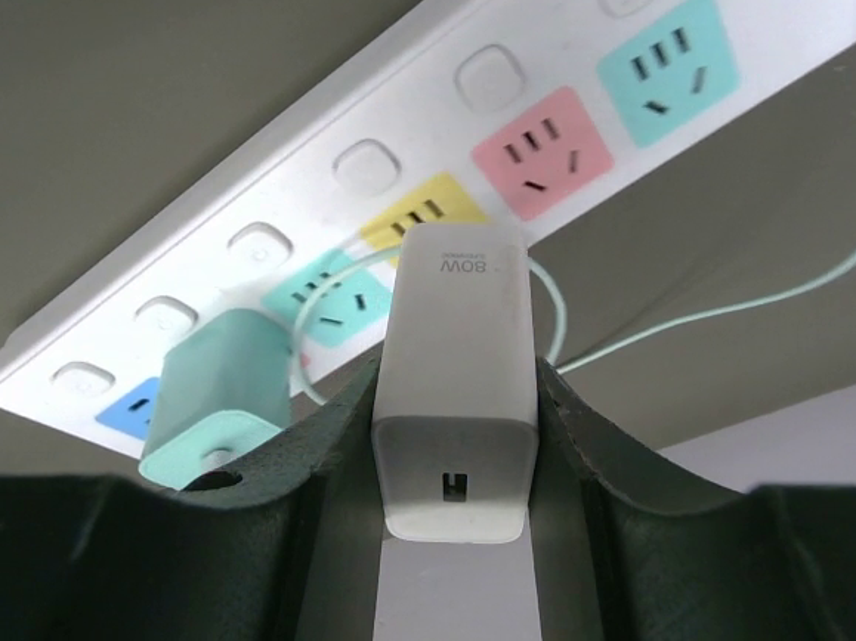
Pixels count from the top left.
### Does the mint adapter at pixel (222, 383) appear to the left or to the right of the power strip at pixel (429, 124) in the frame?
left

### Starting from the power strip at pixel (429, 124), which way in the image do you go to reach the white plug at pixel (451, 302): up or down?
down

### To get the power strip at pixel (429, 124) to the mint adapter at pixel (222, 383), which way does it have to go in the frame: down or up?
down

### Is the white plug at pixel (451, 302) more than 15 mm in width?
yes

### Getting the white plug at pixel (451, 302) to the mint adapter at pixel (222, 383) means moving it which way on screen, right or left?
left

